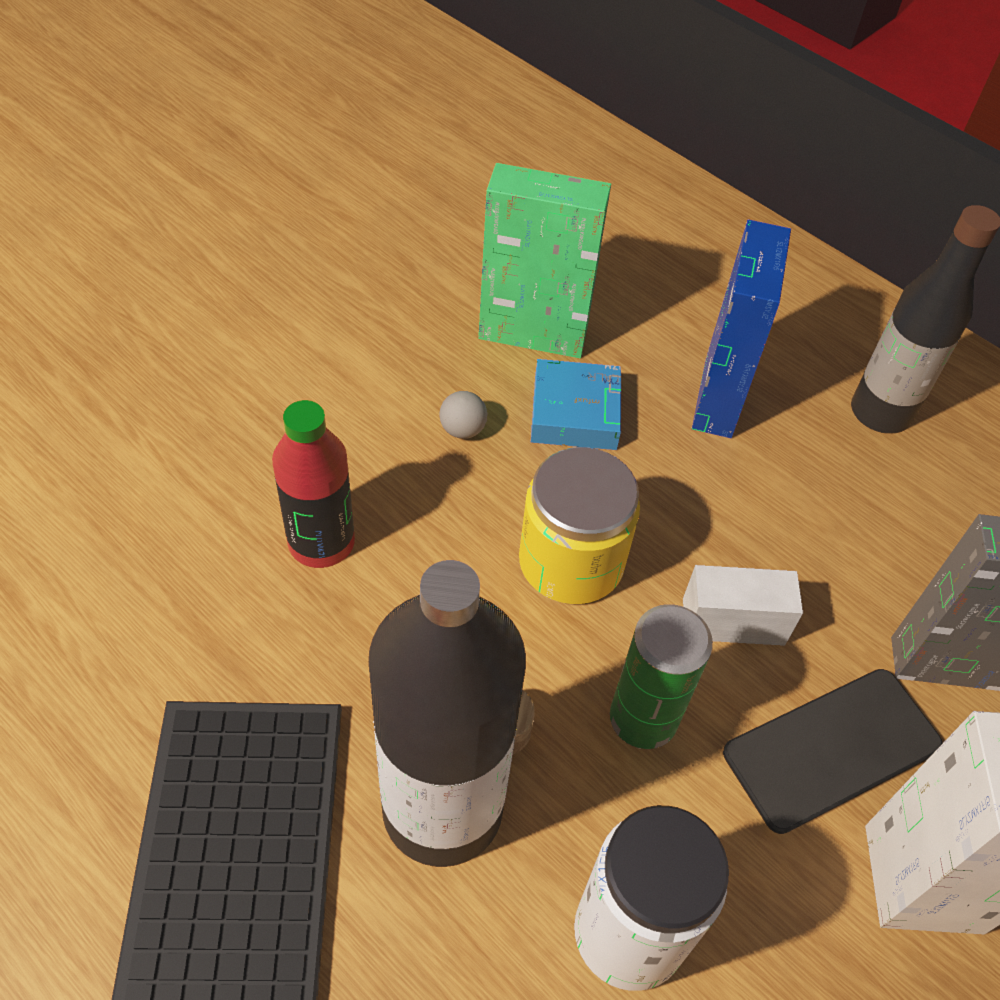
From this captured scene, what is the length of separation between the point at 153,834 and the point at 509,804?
251 millimetres

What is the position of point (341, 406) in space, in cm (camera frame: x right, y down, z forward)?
(-14.6, -8.6, 102.2)

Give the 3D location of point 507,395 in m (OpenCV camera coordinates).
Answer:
(0.007, -0.098, 1.040)

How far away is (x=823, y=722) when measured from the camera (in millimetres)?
855

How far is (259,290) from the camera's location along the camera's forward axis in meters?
1.102

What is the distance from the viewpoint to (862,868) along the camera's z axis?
2.622 ft

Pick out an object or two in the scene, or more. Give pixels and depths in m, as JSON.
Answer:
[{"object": "box", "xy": [742, 327], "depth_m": 0.913}, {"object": "phone", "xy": [831, 750], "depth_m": 0.842}]

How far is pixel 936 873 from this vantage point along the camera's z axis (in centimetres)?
69.1

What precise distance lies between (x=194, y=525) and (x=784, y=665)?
1.641 feet

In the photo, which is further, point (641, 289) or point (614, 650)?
point (641, 289)

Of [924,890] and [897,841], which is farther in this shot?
[897,841]

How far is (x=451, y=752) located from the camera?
617mm

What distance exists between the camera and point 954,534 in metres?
0.975

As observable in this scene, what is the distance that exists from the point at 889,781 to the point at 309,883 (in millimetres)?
434

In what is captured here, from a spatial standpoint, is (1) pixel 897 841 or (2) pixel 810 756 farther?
(2) pixel 810 756

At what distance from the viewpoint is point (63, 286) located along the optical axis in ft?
3.580

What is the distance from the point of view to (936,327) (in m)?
0.926

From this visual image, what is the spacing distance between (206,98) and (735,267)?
0.683 meters
